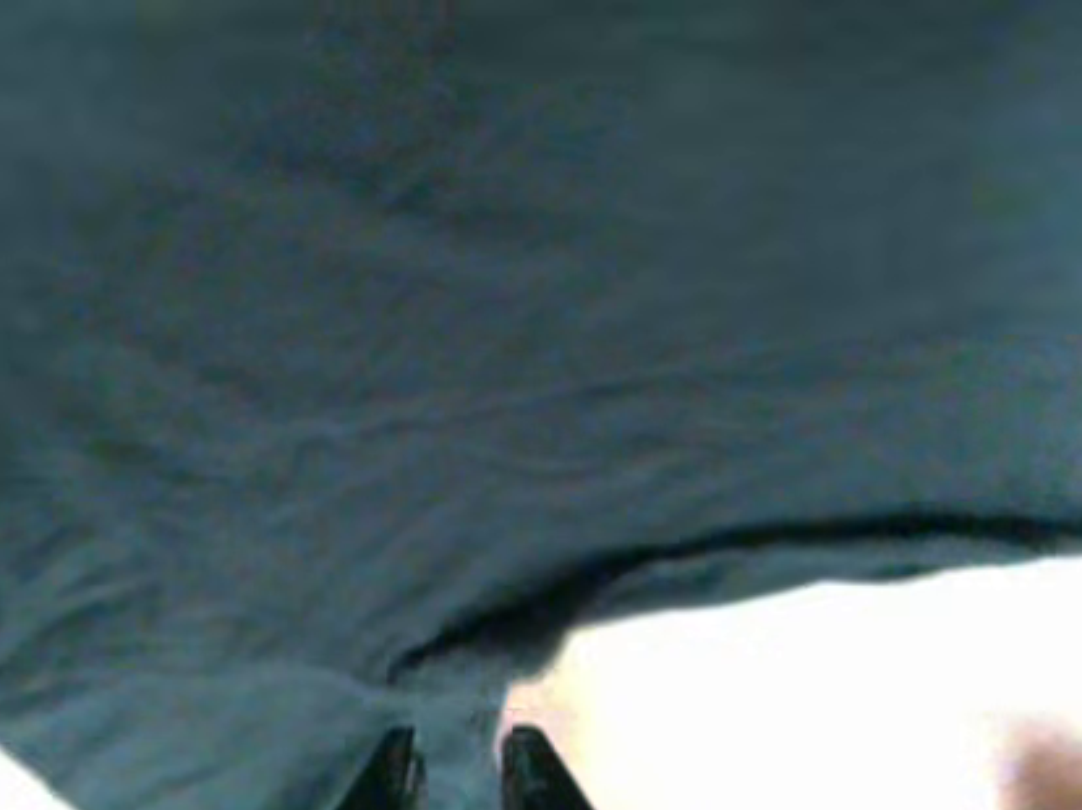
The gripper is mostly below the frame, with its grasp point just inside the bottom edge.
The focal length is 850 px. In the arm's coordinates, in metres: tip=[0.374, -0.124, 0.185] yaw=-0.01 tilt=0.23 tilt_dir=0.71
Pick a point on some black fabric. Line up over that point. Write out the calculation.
Black fabric: at (356, 340)
Where the gripper would land: (366, 396)
Error right in the picture ≈ -0.003 m
Error up in the picture ≈ 0.018 m
Picture right, in the arm's axes = (cos(yaw), sin(yaw)) = (cos(-0.01), sin(-0.01)) = (1.000, -0.010)
Picture up, in the arm's axes = (-sin(yaw), cos(yaw)) = (0.010, 1.000)
Move = error right × picture right + error up × picture up = -0.003 × (1.000, -0.010) + 0.018 × (0.010, 1.000) = (-0.003, 0.018) m
Target = tip + move = (0.374, -0.124) + (-0.003, 0.018) = (0.371, -0.106) m
Distance to move = √((-0.003)² + 0.018²) = 0.018 m
Lined up already (within 0.02 m)? 0.018 < 0.02, so yes
